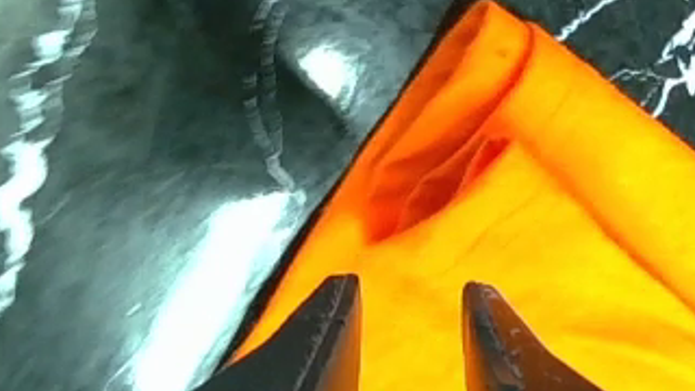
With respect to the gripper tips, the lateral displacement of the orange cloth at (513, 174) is 23 mm right.
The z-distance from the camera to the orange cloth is 196 mm.
